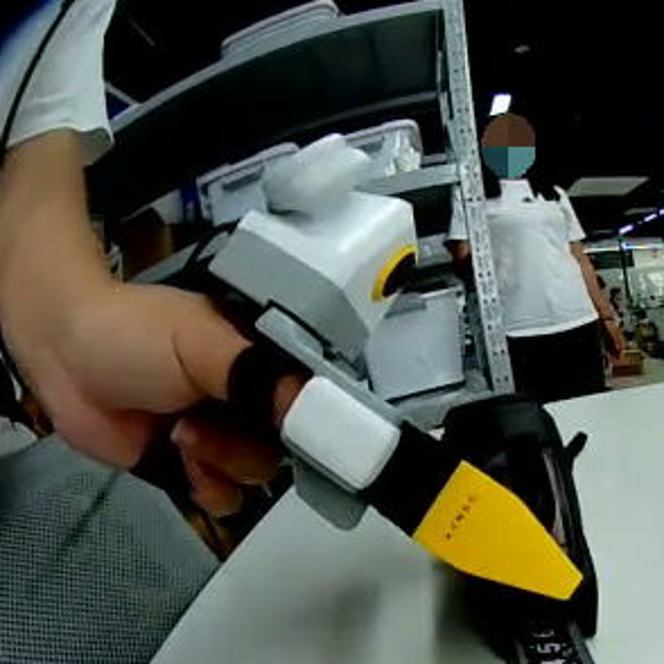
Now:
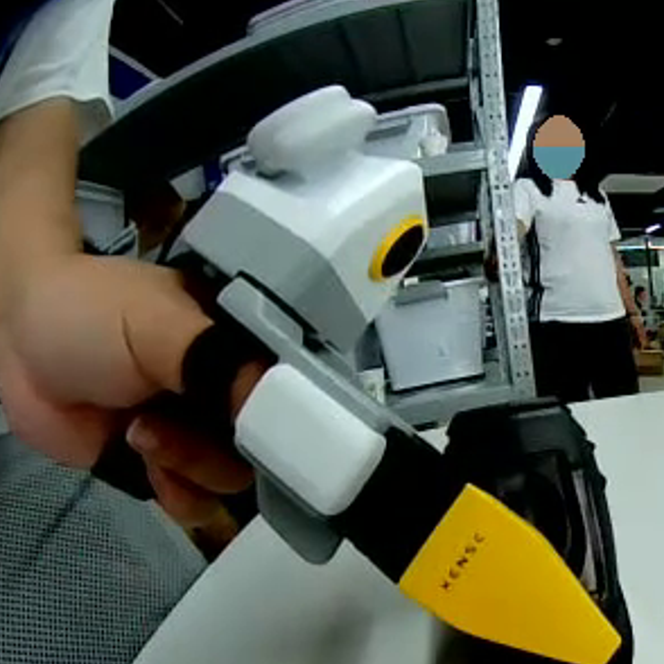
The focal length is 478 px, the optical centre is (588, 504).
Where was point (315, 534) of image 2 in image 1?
[342, 505]
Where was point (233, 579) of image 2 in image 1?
[248, 573]
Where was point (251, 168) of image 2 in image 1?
[266, 207]
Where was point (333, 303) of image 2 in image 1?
[345, 323]
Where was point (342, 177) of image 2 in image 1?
[346, 215]
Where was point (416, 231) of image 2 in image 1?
[409, 258]
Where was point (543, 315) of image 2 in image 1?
[519, 321]
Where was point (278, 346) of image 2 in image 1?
[310, 361]
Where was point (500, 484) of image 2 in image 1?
[486, 462]
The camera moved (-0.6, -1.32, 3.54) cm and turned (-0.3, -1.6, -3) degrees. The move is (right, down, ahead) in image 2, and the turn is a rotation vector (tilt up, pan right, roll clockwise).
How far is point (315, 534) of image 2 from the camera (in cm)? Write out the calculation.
Same point in image 1: (342, 505)
Lens distortion: too large to triangulate
Estimated depth ≈ 10.5 cm
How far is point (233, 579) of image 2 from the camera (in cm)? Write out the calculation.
Same point in image 1: (248, 573)
Lens distortion: too large to triangulate
Estimated depth ≈ 23.1 cm
